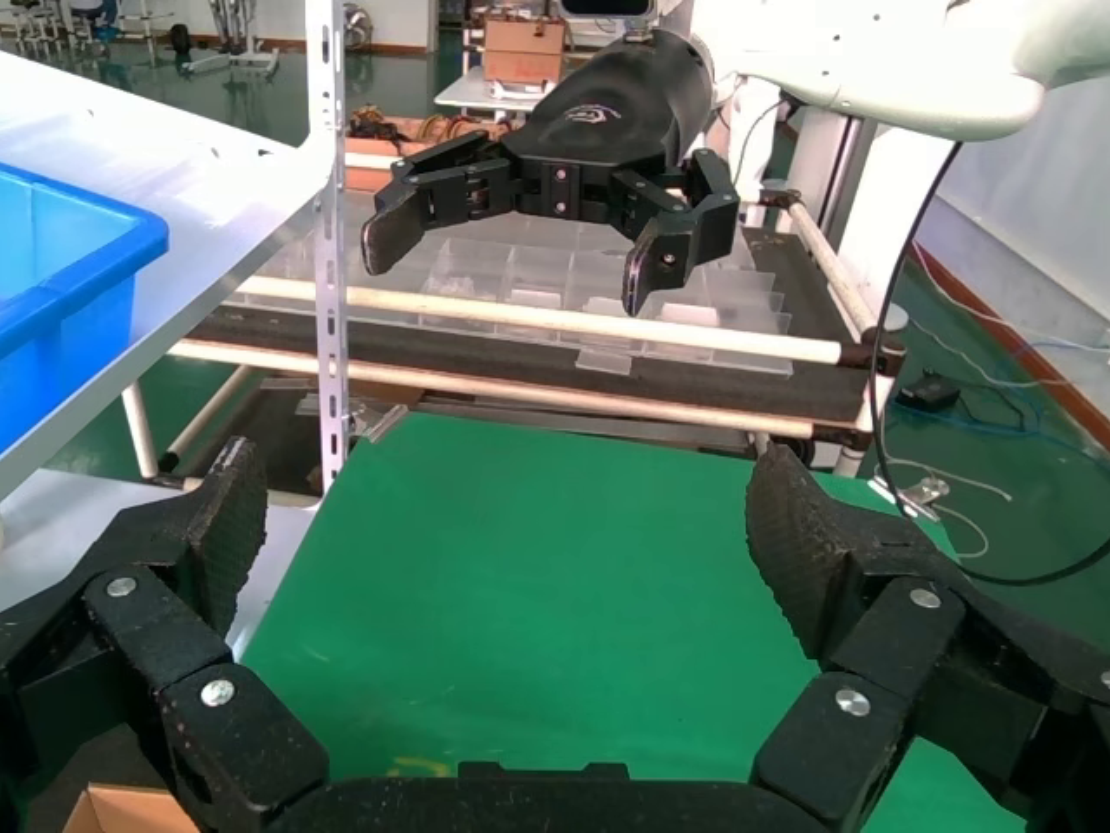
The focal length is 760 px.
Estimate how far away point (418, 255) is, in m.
1.17
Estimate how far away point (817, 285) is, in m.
1.15
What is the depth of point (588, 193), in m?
0.33
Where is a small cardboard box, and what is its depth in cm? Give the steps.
Location: (521, 42)
Endpoints: (484, 50), (562, 53)
Apparent size = √((562 - 484)² + (53 - 50)²) = 78 px
True size ≈ 34.5 cm
Distance from the camera = focal length × true size / apparent size = 760 × 34.5 / 78 = 336.2 cm
